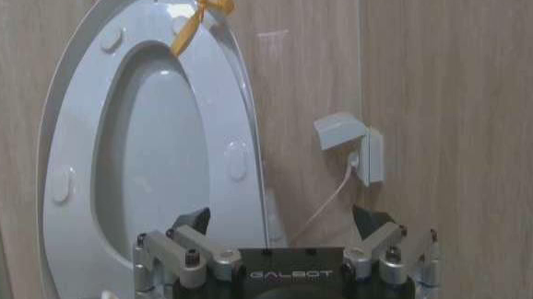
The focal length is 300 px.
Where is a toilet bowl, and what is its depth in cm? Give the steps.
Position in the image: (148, 134)
Edges: (37, 161), (259, 149)
Span in the image = sqrt((259 - 37)**2 + (161 - 149)**2) = 222 px
Real span ~ 39.6 cm
Distance = focal length * real span / span in the image = 300 * 39.6 / 222 = 53.5 cm
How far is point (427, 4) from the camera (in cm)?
48.2
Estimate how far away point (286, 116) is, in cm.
82.0
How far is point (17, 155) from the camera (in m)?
0.793
